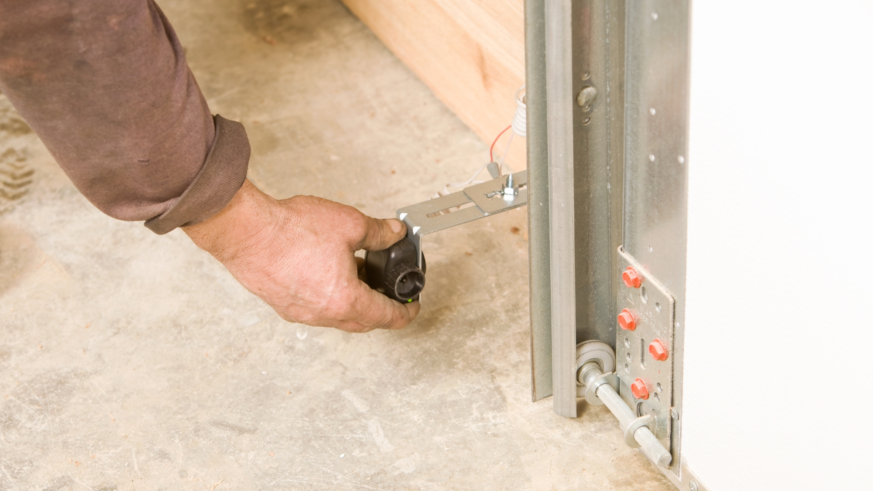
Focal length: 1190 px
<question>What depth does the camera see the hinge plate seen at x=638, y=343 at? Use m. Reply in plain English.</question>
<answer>Roughly 0.958m from the viewpoint.</answer>
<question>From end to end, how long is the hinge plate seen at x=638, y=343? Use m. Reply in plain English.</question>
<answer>around 0.155m</answer>
